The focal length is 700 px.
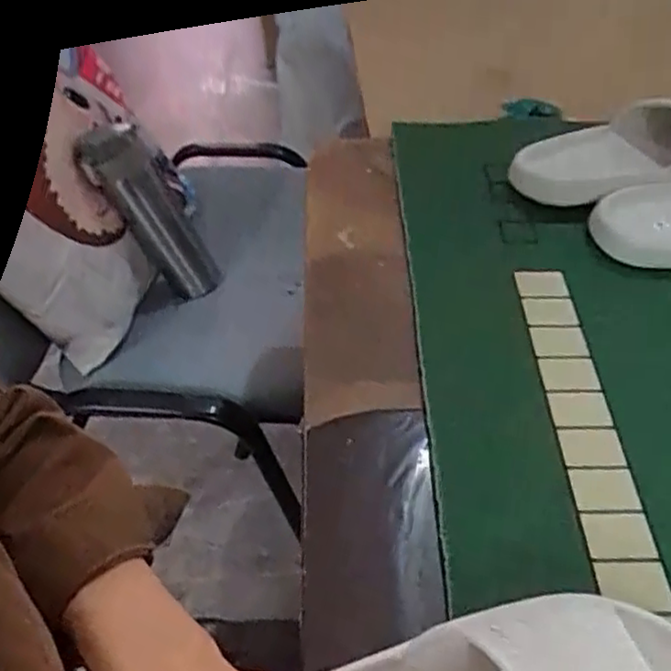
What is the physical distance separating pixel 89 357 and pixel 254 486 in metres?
0.475

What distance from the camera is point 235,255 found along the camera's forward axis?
3.382ft

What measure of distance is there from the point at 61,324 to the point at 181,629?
1.687ft

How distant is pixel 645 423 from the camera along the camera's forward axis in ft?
2.072

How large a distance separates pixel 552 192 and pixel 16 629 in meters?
0.538

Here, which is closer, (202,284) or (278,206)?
(202,284)

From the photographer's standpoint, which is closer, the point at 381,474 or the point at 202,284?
the point at 381,474

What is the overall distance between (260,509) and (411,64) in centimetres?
74.8

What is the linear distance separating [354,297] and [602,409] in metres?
0.204

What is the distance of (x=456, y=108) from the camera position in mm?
698

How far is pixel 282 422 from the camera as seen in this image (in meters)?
0.780

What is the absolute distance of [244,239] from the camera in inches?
40.68

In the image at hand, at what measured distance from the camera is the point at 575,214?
62.4cm

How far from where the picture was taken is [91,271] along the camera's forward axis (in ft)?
2.521

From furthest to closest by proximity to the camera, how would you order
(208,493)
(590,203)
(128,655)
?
1. (208,493)
2. (590,203)
3. (128,655)

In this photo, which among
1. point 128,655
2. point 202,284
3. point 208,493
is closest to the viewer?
point 128,655

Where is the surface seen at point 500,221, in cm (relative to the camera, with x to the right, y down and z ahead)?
(15.2, -10.6, 64.9)

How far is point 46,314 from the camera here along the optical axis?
0.757 metres

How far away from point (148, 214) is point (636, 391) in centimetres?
56.7

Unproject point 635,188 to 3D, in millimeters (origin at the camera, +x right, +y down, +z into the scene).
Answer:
(266, -130, 621)

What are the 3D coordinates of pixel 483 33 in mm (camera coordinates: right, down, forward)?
(107, -219, 508)

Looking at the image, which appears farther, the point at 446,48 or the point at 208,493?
the point at 208,493

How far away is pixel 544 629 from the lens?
12.96 inches
